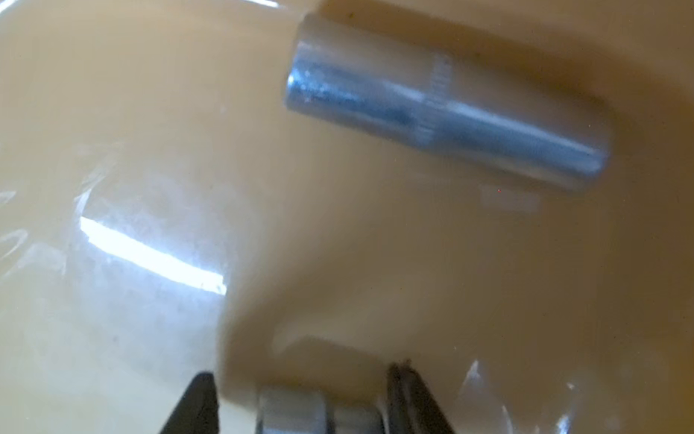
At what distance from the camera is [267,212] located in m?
0.095

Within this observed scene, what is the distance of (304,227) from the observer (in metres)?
0.096

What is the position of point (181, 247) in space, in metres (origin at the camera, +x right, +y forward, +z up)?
(-0.032, 0.098, -0.005)

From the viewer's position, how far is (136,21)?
0.081 meters

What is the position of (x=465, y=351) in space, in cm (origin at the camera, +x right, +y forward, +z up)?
(2.2, 10.5, -2.3)

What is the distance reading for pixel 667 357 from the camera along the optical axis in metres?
0.107

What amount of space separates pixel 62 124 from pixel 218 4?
0.119 feet

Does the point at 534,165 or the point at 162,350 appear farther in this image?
the point at 162,350

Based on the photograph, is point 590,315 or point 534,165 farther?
point 590,315

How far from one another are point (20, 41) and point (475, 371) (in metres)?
0.103

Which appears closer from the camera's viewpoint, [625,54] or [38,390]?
[625,54]

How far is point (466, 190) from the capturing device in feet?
0.307

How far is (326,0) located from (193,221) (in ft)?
0.151

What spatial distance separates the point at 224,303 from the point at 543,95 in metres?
0.069

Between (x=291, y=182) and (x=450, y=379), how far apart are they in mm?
48

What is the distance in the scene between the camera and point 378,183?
0.094 meters

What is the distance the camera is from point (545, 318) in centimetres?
10.3

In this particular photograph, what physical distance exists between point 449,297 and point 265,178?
4.1 centimetres

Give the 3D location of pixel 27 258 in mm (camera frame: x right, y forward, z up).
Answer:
(-64, 99, -7)

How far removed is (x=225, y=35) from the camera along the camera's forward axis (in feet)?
0.273

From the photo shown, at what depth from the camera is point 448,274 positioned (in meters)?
0.099
